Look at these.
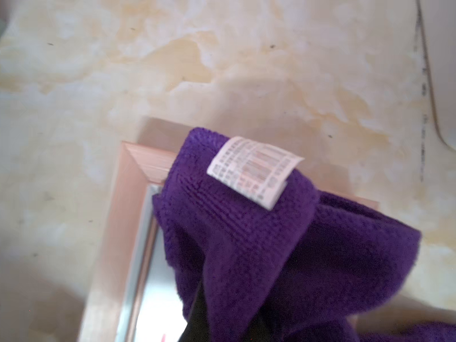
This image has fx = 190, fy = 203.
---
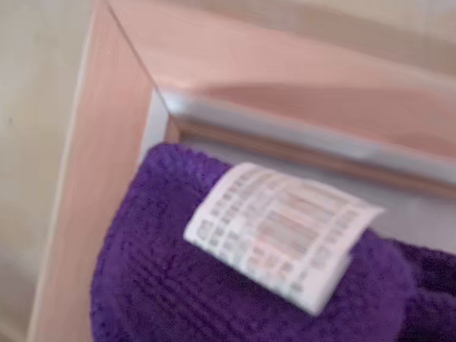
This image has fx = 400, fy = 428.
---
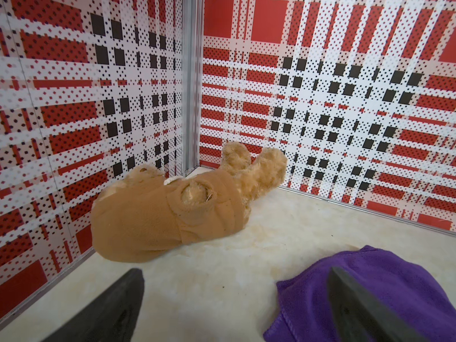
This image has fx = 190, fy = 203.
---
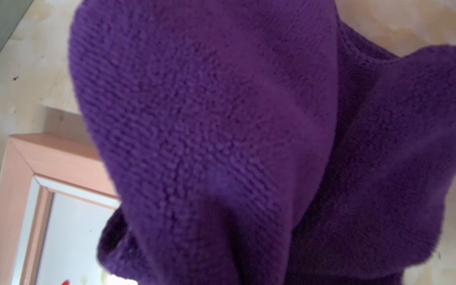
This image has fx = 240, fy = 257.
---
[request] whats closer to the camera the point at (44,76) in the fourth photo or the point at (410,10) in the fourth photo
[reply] In the comparison between the point at (44,76) in the fourth photo and the point at (410,10) in the fourth photo, the closer to the camera is the point at (410,10) in the fourth photo.
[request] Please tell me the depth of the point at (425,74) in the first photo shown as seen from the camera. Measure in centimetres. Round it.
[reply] From the lens, the point at (425,74) in the first photo shown is about 14 centimetres away.
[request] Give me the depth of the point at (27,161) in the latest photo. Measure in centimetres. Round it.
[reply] The point at (27,161) in the latest photo lies at roughly 14 centimetres from the camera.
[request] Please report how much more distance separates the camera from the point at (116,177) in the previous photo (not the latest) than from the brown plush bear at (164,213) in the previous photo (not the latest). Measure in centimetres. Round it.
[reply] The distance from the camera to the point at (116,177) in the previous photo (not the latest) minus the distance to the brown plush bear at (164,213) in the previous photo (not the latest) comes out to 11 centimetres.
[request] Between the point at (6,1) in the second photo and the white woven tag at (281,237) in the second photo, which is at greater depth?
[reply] Between the point at (6,1) in the second photo and the white woven tag at (281,237) in the second photo, the object deeper in the scene is the point at (6,1) in the second photo.
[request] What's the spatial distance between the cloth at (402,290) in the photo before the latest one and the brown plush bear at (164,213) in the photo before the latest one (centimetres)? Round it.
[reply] The distance from the cloth at (402,290) in the photo before the latest one to the brown plush bear at (164,213) in the photo before the latest one is 27 centimetres.
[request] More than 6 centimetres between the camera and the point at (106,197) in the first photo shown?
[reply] Yes
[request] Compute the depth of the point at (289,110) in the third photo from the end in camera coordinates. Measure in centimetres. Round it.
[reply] The point at (289,110) in the third photo from the end lies at roughly 10 centimetres from the camera.
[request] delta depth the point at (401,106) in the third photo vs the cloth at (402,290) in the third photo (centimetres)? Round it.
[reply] The depth of the point at (401,106) in the third photo exceeds that of the cloth at (402,290) in the third photo by 20 centimetres.
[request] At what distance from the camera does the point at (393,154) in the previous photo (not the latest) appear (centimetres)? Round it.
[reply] Measured from the camera, the point at (393,154) in the previous photo (not the latest) is 43 centimetres away.
